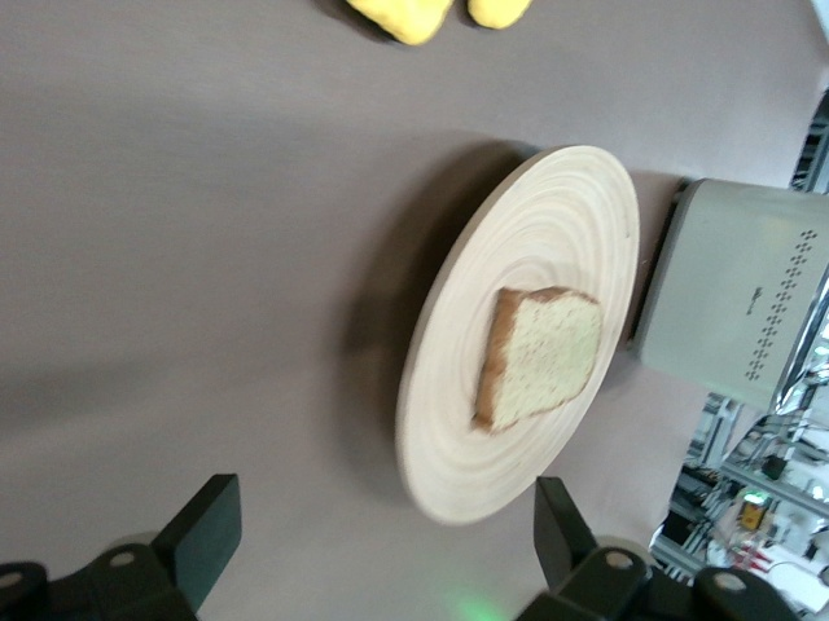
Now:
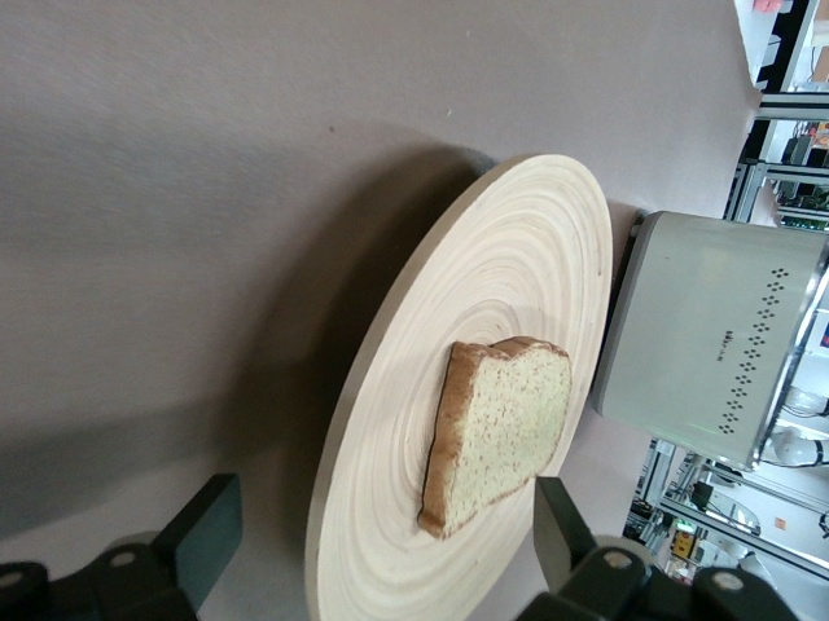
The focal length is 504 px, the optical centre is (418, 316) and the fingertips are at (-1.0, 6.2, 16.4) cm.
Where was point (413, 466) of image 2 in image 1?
[470, 378]
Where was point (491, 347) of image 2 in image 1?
[533, 293]
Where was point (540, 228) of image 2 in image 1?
[572, 200]
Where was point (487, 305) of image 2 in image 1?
[529, 260]
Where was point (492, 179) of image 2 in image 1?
[527, 167]
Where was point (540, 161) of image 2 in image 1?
[566, 151]
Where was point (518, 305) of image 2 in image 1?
[556, 261]
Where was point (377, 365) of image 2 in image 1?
[442, 300]
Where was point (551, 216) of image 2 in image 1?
[581, 191]
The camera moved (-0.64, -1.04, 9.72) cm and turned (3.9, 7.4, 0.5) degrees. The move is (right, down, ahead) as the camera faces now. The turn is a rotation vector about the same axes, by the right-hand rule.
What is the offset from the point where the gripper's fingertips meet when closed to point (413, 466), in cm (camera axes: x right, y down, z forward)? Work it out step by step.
Match in image 1: (470, 378)
Lens distortion: small
With the camera's turn undone = (470, 378) rotated by (-3.9, -7.4, -0.5) degrees = (406, 413)
Shift in y = 413 - 466 = -53 px
Pixels from centre = 413 - 316 = 97 px
Depth = (focal length * move down - pixels from centre * move ahead) / shift = (504 * (-1.04) - 97 * 9.72) / (-53) = (-524.16 - 942.84) / (-53) = -1467 / (-53) = 27.7 cm
Right of the camera = (x - centre x) * depth / focal length = (413 - 418) * 27.7 / 504 = -0.3 cm
Down from the camera = (y - centre y) * depth / focal length = (466 - 316) * 27.7 / 504 = 8.2 cm
Offset = (right, down, depth) - fingertips = (-0.3, 8.2, 27.7) - (-1.0, 6.2, 16.4) = (0.7, 2.0, 11.3) cm
Between the fingers? no
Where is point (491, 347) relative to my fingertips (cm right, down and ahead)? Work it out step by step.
Match in image 1: (533, 293)
Lens distortion: small
With the camera's turn undone = (533, 293) rotated by (-3.9, -7.4, -0.5) degrees = (466, 327)
Shift in x = 466 - 491 = -25 px
Pixels from centre = 466 - 418 = 48 px
Depth = (focal length * move right - pixels from centre * move ahead) / shift = (504 * (-0.64) - 48 * 9.72) / (-25) = (-322.56 - 466.56) / (-25) = -789.12 / (-25) = 31.6 cm
Right of the camera = (x - centre x) * depth / focal length = (491 - 418) * 31.6 / 504 = 4.6 cm
Down from the camera = (y - centre y) * depth / focal length = (347 - 316) * 31.6 / 504 = 1.9 cm
Offset = (right, down, depth) - fingertips = (4.6, 1.9, 31.6) - (-1.0, 6.2, 16.4) = (5.6, -4.3, 15.2) cm
Between the fingers? no
